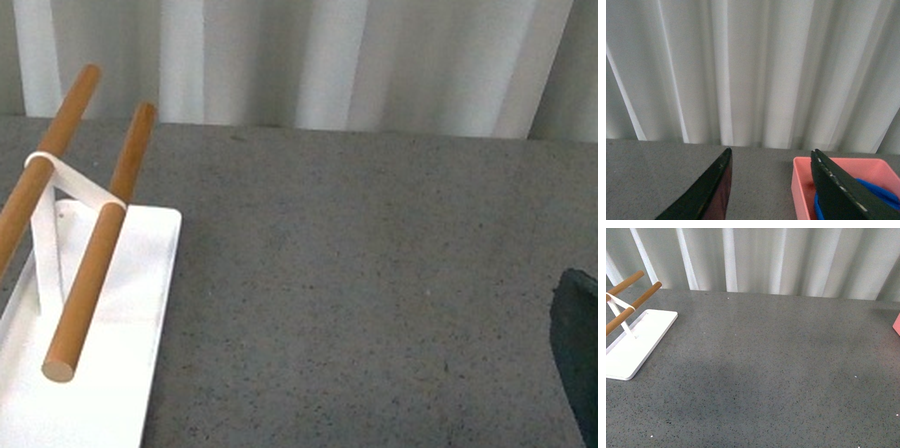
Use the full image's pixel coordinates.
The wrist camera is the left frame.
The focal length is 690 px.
Operator: Give the along-axis distance from the fingertip plane to the rack at (x=89, y=400).
Robot: approximately 20.6 centimetres
Operator: Is the gripper currently to the right of the rack at (x=89, y=400), so that it must move left? (yes/no)
Robot: yes
